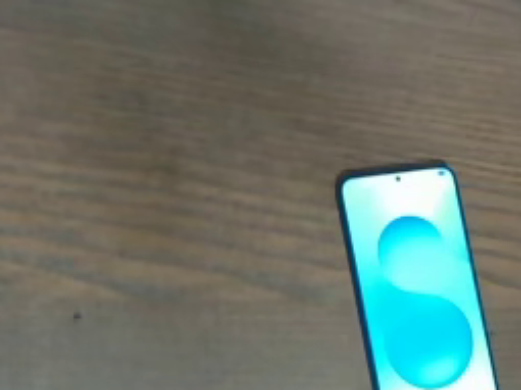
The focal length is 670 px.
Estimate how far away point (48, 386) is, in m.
0.33
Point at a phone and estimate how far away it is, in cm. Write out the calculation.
Location: (401, 201)
Edges: (358, 311), (478, 288)
Size in the image = √((478 − 358)² + (311 − 288)²) = 122 px
Real size ≈ 7.5 cm
Distance = focal length × real size / size in the image = 670 × 7.5 / 122 = 41.2 cm
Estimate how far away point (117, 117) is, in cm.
35.6
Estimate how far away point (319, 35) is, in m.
0.40
